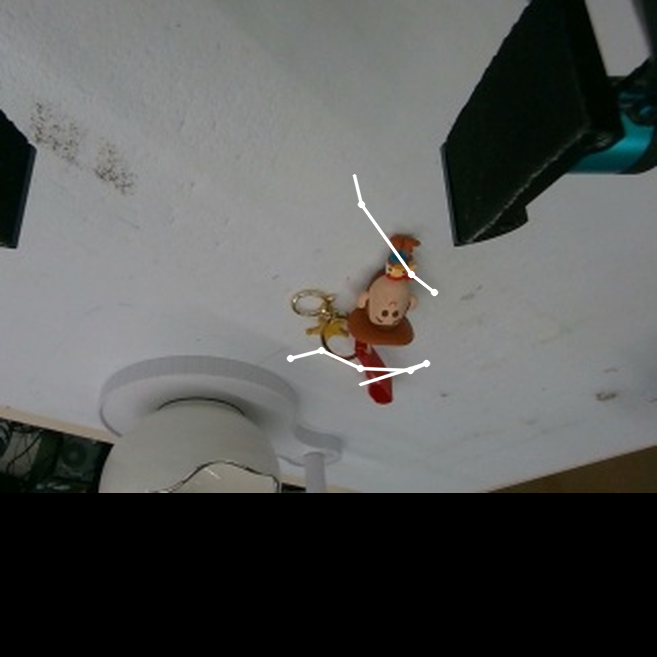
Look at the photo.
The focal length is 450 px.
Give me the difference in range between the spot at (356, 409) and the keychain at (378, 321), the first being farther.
14.2 cm
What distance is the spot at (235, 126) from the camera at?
18.8 cm
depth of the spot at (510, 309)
31.0 cm
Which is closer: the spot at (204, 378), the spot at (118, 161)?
The spot at (118, 161)
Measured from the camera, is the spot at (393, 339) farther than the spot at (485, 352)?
No
